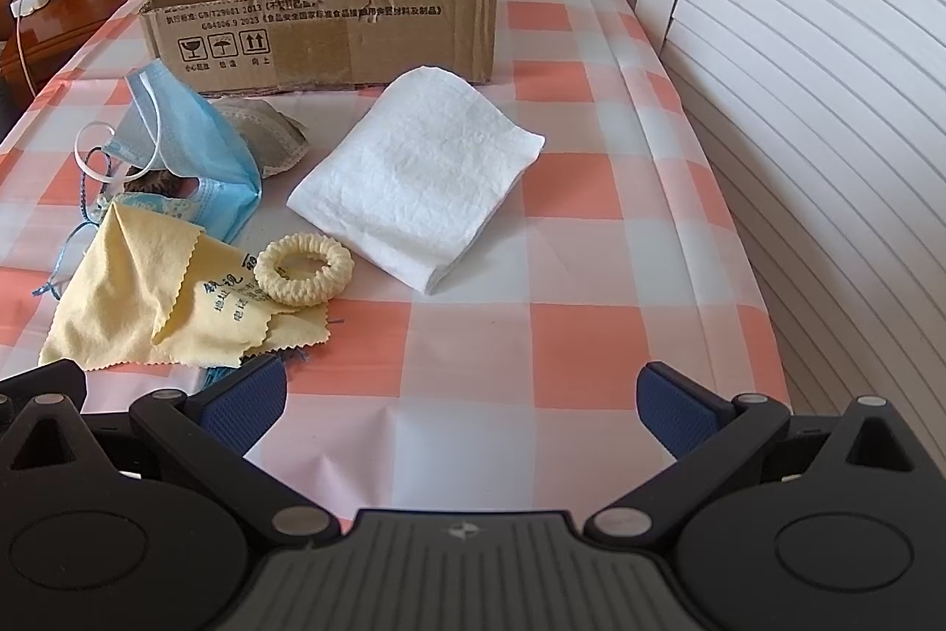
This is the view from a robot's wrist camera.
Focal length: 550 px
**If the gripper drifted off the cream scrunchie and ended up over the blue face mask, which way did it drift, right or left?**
left

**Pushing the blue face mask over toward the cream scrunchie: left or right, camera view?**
right

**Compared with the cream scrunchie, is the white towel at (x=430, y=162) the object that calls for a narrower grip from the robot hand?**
no

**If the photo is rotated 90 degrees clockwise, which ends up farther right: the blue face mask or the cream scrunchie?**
the blue face mask

